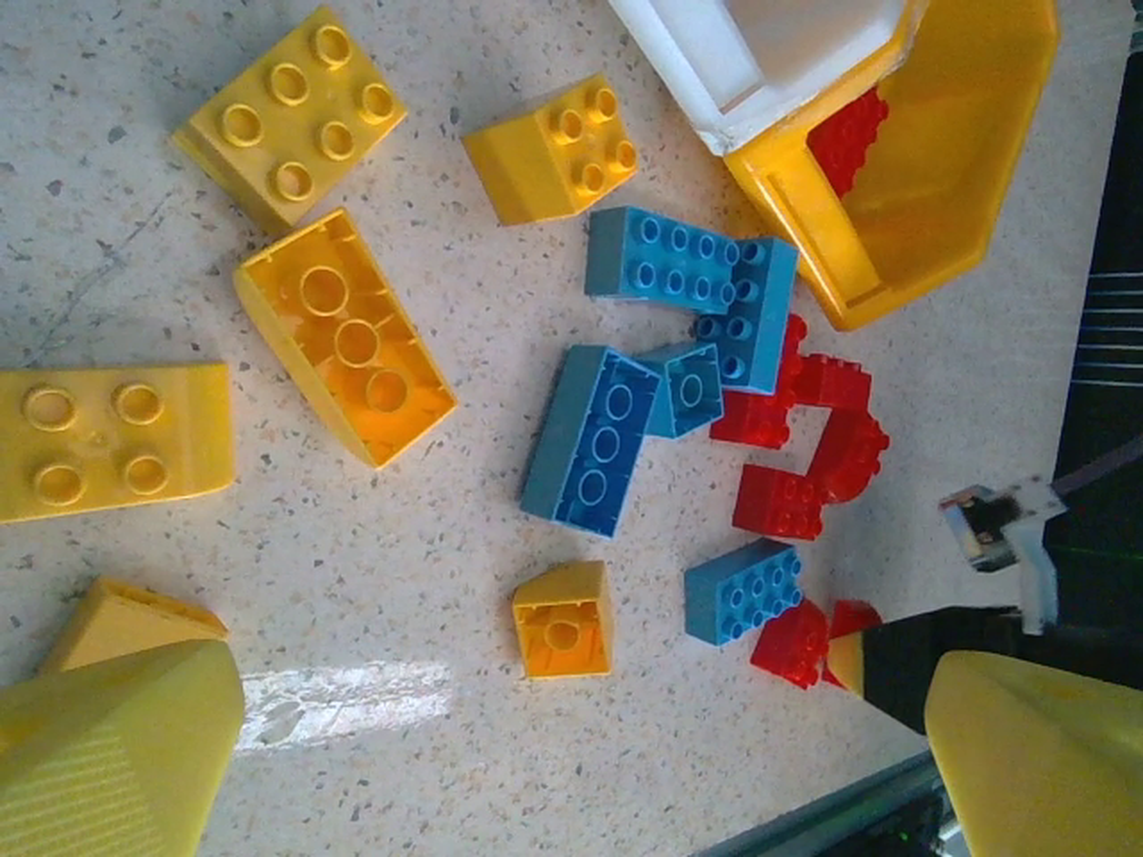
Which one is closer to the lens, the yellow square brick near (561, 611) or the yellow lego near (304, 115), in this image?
yellow lego

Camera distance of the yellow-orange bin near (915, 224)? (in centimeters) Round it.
33

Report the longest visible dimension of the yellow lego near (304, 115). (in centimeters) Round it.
5

